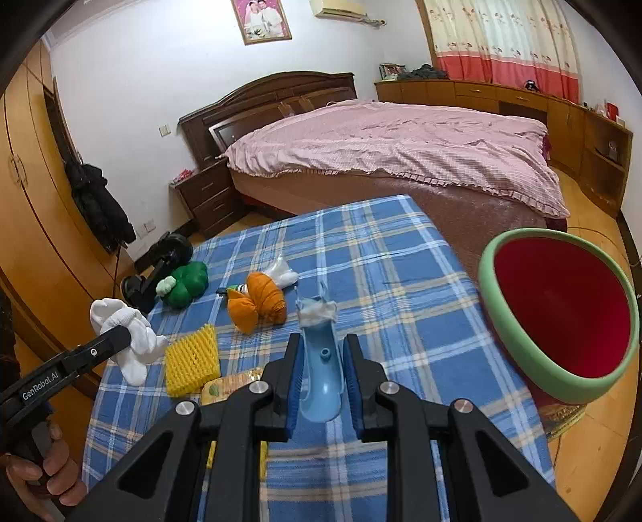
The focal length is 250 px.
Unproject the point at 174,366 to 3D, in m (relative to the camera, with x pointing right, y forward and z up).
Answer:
(-0.176, 0.243, -0.103)

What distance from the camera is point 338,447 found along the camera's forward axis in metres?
0.162

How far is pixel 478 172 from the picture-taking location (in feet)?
1.845

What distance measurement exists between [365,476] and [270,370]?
0.441ft

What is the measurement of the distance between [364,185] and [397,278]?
65.8cm

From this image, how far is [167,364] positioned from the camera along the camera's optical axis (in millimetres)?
246

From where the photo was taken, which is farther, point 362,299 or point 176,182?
point 176,182

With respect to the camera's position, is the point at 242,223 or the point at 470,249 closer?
the point at 470,249

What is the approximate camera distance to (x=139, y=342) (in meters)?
0.144

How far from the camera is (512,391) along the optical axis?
145 mm

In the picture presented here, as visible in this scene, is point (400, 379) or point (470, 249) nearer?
point (400, 379)

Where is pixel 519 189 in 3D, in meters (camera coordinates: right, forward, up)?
(0.525, 0.466, 0.238)

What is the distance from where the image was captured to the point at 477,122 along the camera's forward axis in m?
1.006

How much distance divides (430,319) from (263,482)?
0.711 feet

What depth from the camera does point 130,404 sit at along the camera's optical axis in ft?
0.738

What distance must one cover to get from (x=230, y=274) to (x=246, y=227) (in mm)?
1460

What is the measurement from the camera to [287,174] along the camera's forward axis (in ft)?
3.791

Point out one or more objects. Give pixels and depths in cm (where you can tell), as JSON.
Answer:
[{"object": "plaid-covered bench", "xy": [381, 249], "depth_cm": 32.2}, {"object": "green clover toy", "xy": [187, 283], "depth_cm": 34.2}, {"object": "red bowl", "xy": [562, 317]}]
